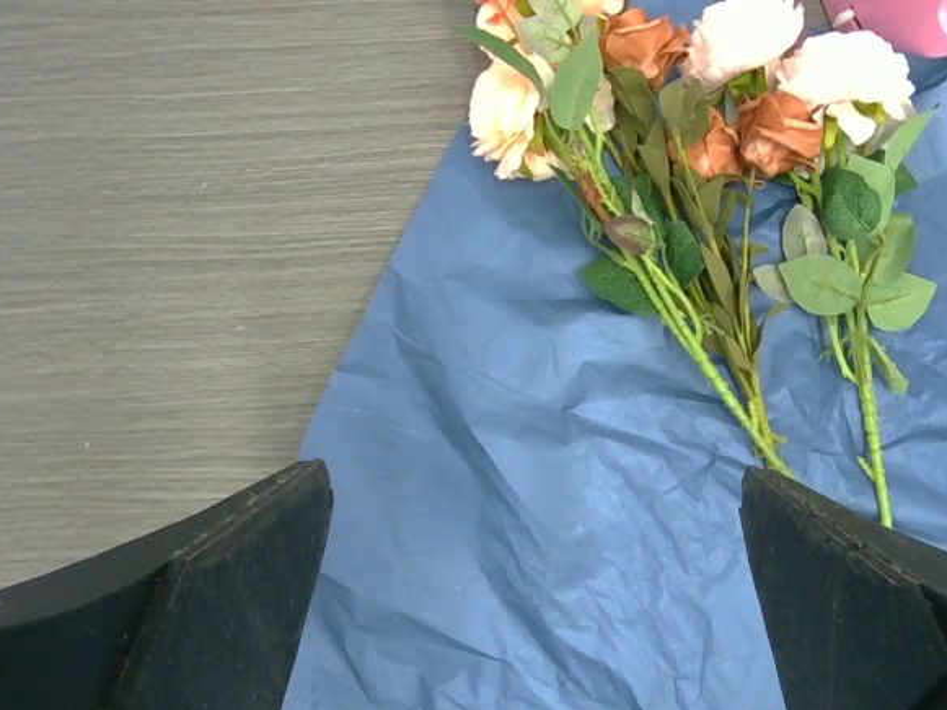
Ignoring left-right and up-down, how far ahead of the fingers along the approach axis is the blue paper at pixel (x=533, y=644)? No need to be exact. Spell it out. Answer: four centimetres
